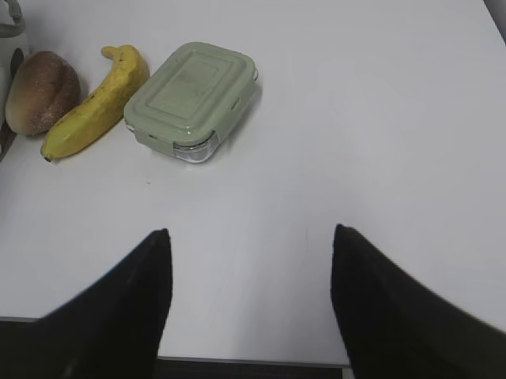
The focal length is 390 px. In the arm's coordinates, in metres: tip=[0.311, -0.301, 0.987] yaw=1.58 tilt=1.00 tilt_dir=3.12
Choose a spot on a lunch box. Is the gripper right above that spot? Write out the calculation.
Lunch box: pixel (194, 99)
Where the gripper would land: (237, 360)
Error right in the picture ≈ -0.045 m
Error up in the picture ≈ 0.234 m
Picture right, in the arm's axes = (cos(yaw), sin(yaw)) = (cos(1.58), sin(1.58)) = (-0.009, 1.000)
Picture up, in the arm's axes = (-sin(yaw), cos(yaw)) = (-1.000, -0.009)
Move = error right × picture right + error up × picture up = -0.045 × (-0.009, 1.000) + 0.234 × (-1.000, -0.009) = (-0.234, -0.047) m
Target = tip + move = (0.311, -0.301) + (-0.234, -0.047) = (0.077, -0.348) m
Length of the move = √((-0.234)² + (-0.047)²) = 0.239 m
Lined up (within 0.02 m)? 0.239 ≥ 0.02, so no
